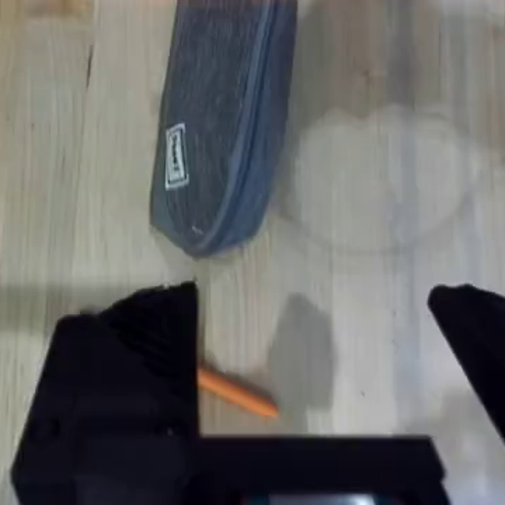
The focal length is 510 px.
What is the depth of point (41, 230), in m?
0.337
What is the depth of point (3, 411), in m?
0.317
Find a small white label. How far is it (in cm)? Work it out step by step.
Pixel: (177, 163)
Opposite edges: (177, 125), (177, 188)
Apparent size = 188 - 125 = 63 px
True size ≈ 3.9 cm
Distance from the camera = focal length × true size / apparent size = 510 × 3.9 / 63 = 31.6 cm
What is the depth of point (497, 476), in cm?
36.5
